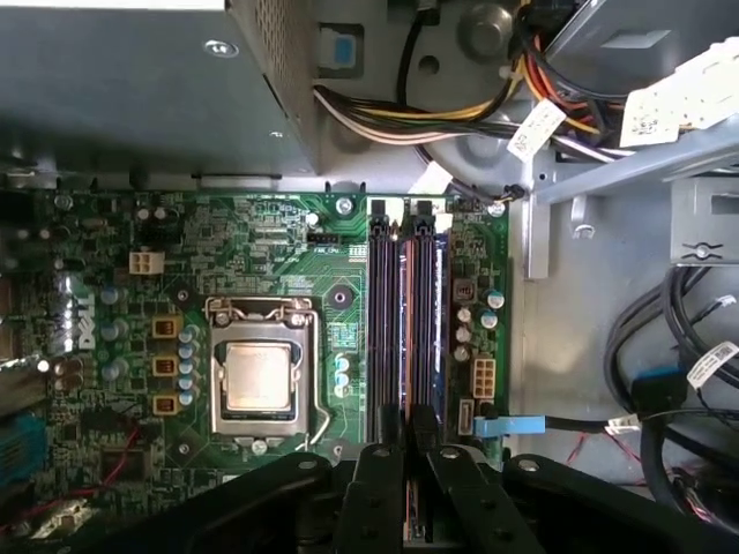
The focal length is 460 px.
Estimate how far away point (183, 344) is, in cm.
21.4
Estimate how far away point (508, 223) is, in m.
0.219
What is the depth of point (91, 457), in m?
0.219
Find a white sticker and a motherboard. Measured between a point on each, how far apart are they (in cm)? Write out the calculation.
White sticker: pixel (545, 118), depth ≈ 18.8 cm
Motherboard: pixel (193, 337), depth ≈ 21.2 cm
Difference in the image plane ≈ 18.1 cm
Depth difference = 21.2 - 18.8 = 2.4 cm
Distance = √(difference in the image plane² + depth difference²) = √(18.1² + 2.4²) = 18.3 cm
